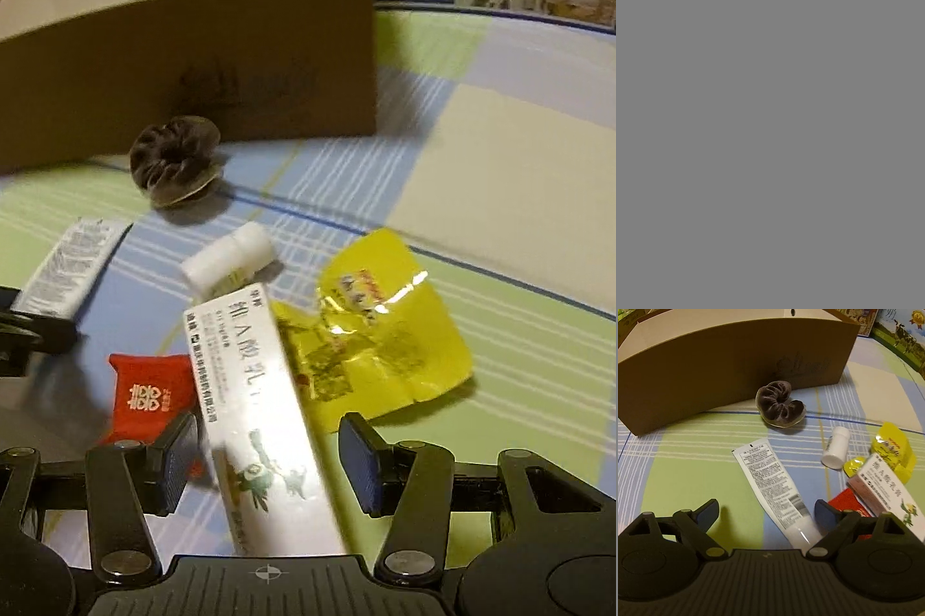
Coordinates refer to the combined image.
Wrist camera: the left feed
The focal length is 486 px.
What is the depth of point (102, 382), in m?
0.241
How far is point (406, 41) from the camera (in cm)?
36.9
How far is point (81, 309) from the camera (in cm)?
26.9
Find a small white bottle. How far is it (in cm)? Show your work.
Pixel: (230, 261)
Edge pixels: (191, 286), (270, 239)
Apparent size = √((270 - 191)² + (286 - 239)²) = 92 px
Real size ≈ 4.8 cm
Distance = focal length · real size / apparent size = 486 · 4.8 / 92 = 25.4 cm
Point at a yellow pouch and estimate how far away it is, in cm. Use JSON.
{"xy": [385, 339], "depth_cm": 20.5}
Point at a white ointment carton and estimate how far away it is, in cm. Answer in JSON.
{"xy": [262, 410], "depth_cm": 18.4}
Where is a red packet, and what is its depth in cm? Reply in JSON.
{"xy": [150, 394], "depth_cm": 20.6}
